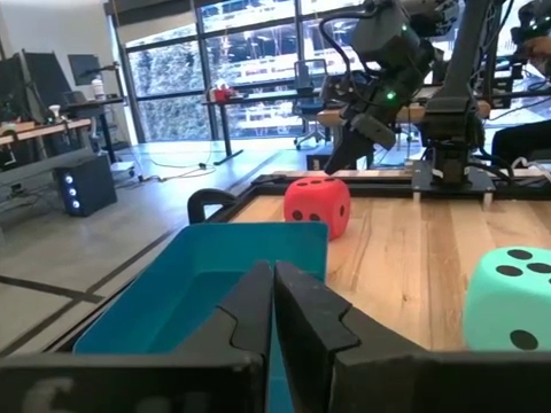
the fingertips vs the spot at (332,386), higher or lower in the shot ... higher
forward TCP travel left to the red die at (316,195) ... 416 mm
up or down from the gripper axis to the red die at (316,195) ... down
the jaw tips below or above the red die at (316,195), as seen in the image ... below
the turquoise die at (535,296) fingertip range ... 250 mm
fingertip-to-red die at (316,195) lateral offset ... right 97 mm
